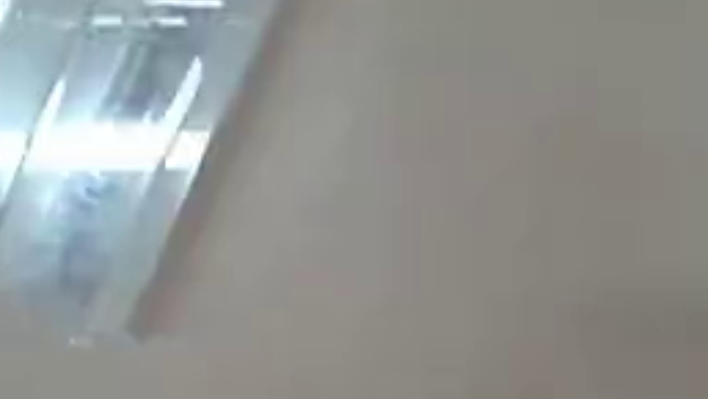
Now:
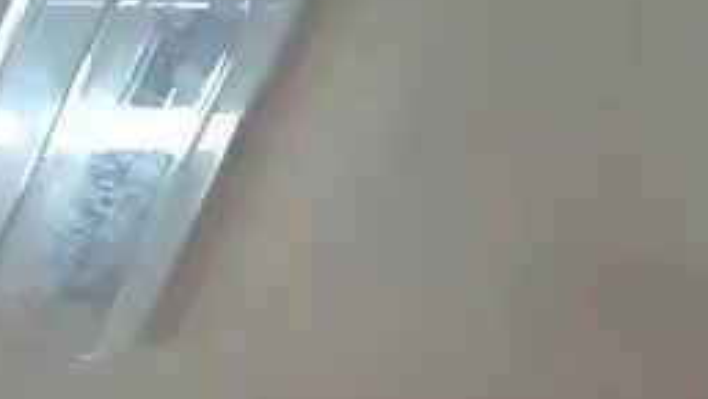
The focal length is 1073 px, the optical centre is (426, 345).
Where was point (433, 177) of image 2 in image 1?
[410, 164]
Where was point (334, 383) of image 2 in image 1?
[318, 368]
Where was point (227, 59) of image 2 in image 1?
[207, 54]
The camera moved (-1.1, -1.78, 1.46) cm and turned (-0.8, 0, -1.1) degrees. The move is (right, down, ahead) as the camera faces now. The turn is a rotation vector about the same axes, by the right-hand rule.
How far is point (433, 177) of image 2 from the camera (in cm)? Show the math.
In image 1: (410, 164)
Lens distortion: small
Corrected for the turn = (410, 164) rotated by (0.8, 0, 1.1) degrees = (414, 148)
Disparity in y = 148 − 177 = -29 px
Pixels from centre = 148 − 345 = -197 px
Depth = (focal length × move down − pixels from centre × move ahead) ÷ disparity = (1073 × (-1.78) − (-197) × 1.46) ÷ (-29) = (-1909.94 − (-287.62)) ÷ (-29) = -1622.32 ÷ (-29) = 55.9 cm
